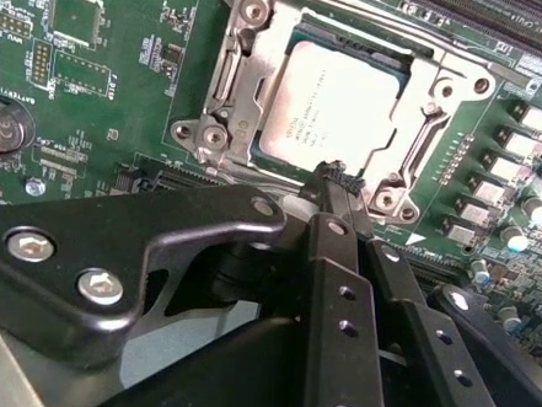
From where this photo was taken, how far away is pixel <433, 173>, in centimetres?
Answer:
That's 18.7 cm.
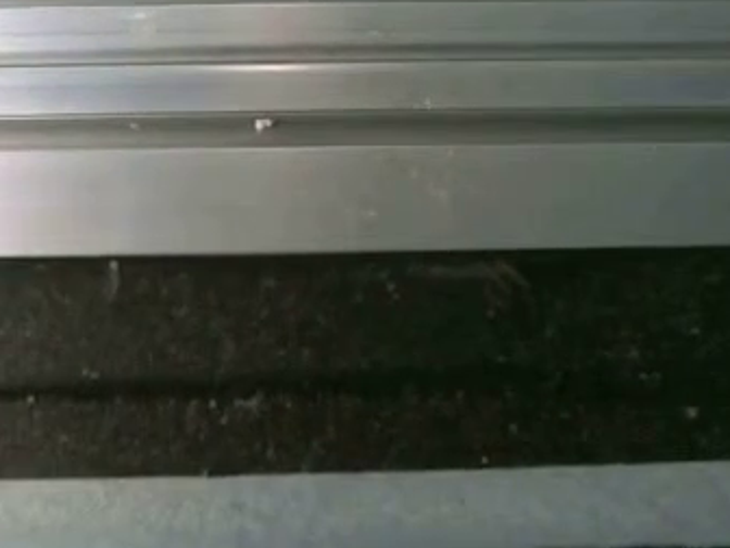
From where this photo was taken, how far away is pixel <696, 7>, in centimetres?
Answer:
That's 25.1 cm.
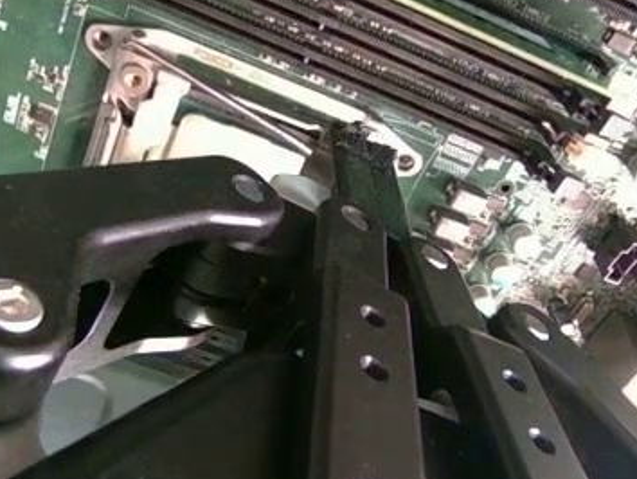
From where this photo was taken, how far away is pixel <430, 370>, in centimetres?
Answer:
That's 10.3 cm.
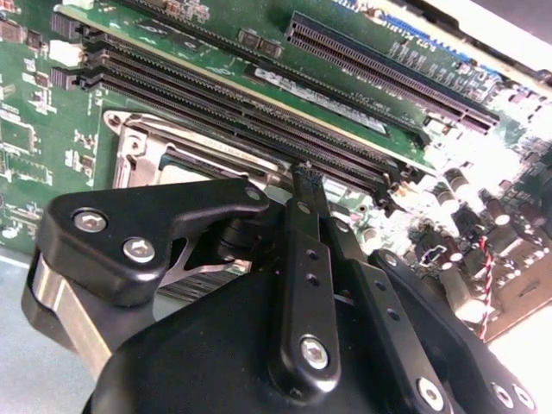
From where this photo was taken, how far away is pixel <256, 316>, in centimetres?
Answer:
That's 7.4 cm.
